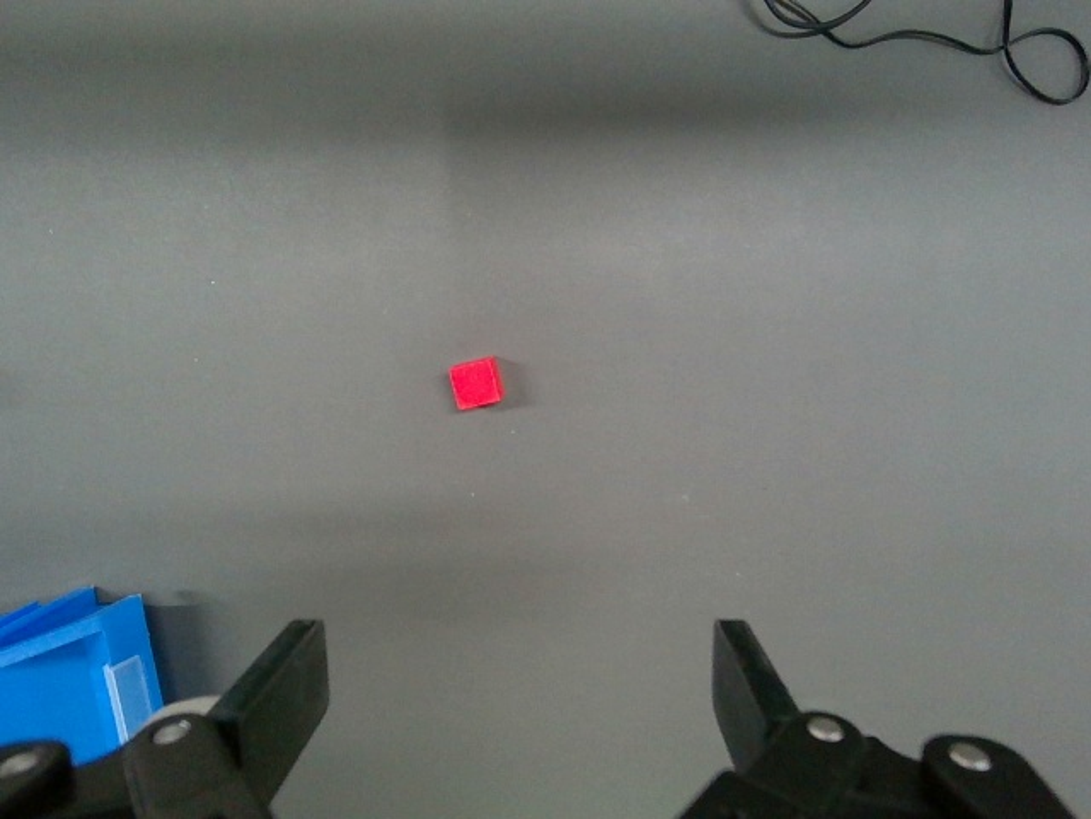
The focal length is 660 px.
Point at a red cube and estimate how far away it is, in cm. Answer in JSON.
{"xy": [474, 379], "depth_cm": 57.6}
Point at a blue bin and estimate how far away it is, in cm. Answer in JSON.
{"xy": [77, 664], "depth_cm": 59.2}
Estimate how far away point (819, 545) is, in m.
0.595
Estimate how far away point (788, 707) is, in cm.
11.4
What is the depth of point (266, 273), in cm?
57.4
